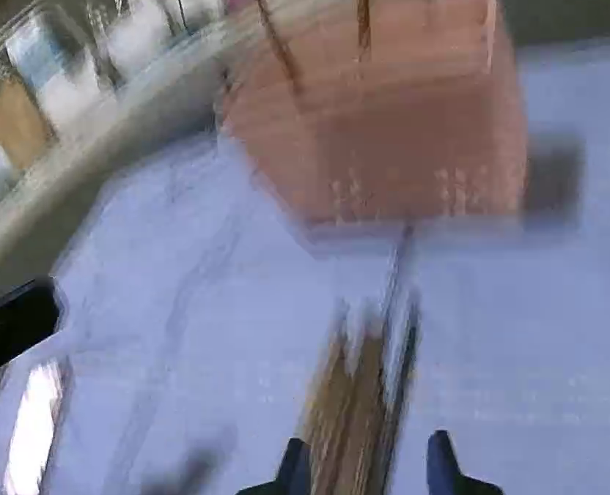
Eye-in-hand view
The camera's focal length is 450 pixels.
Q: Are the camera and point (60,295) separated by more than 80 cm? Return JSON.
A: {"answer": false}
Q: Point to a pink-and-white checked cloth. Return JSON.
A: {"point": null}
Q: At which pixel can you see a pink perforated basket, and how far away, in cm? Return JSON.
A: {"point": [401, 133], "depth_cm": 20}
